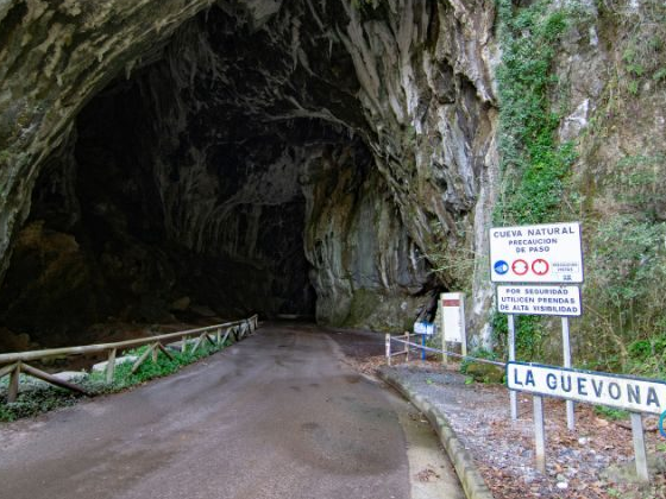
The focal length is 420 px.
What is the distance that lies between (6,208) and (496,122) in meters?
12.3

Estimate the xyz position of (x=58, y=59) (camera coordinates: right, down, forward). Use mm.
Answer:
(-6515, -4494, 9604)

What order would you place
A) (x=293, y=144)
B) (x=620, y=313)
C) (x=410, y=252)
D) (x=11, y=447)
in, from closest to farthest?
(x=11, y=447) < (x=620, y=313) < (x=410, y=252) < (x=293, y=144)

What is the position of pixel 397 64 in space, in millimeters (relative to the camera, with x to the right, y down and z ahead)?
(2223, -6457, 14771)

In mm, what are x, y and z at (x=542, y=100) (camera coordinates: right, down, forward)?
(4535, -3244, 9360)

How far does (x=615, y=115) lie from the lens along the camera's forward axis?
7920mm

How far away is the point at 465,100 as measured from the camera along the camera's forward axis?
1213cm

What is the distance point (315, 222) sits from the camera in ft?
98.0

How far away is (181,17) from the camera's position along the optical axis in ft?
39.1

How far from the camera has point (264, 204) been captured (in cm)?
3366

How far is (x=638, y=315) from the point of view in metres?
6.08

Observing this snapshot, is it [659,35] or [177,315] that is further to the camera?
[177,315]

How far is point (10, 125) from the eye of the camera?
9.18m

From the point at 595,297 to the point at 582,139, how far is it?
3377mm

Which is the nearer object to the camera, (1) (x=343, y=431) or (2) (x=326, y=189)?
(1) (x=343, y=431)

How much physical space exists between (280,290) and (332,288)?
12.6 meters

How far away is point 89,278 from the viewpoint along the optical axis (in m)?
19.2

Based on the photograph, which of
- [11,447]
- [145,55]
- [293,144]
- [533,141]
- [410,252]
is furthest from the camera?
[293,144]

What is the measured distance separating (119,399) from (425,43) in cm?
1295

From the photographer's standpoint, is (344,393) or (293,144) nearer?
(344,393)

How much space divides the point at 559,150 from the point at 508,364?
6.37 m

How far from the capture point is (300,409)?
632 cm

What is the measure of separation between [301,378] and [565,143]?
7.27m
